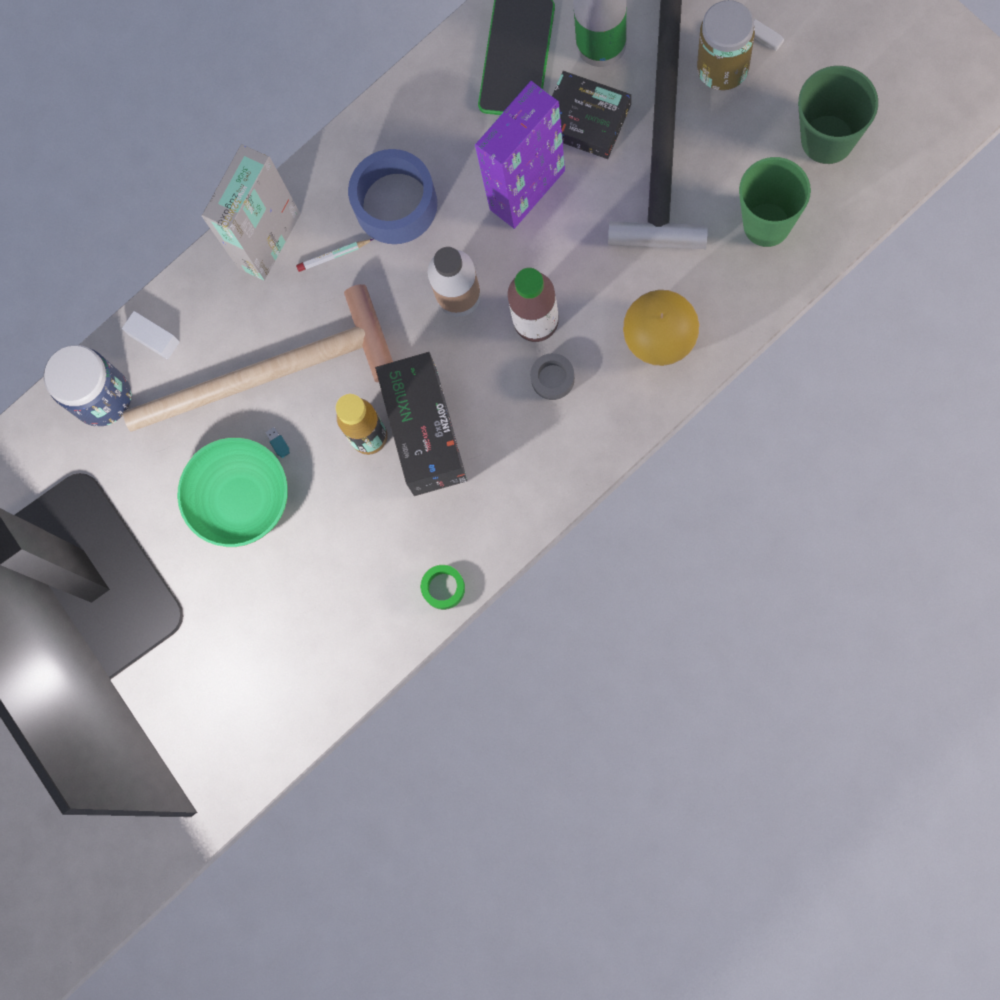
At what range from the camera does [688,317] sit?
1771 mm

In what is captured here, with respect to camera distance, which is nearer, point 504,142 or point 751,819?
point 504,142

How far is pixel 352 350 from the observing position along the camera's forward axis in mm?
1849

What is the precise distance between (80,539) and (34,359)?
3.513 ft

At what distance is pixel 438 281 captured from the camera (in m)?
1.774

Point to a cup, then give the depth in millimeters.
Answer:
(772, 199), 1845 millimeters

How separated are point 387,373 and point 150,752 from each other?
1.557ft

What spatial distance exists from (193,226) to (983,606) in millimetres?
1466

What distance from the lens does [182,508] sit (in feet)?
5.914

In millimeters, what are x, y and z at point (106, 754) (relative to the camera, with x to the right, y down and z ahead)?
(-350, 227, 1462)

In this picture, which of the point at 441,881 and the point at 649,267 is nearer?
the point at 649,267

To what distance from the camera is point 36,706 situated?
4.461ft

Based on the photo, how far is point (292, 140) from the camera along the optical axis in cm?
285.5

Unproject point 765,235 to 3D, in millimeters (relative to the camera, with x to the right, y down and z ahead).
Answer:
(291, -290, 1800)

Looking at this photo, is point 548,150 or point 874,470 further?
point 874,470

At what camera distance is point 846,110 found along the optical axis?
184.8 centimetres

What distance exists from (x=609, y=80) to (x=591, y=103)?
5.4cm

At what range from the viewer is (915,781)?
8.413ft
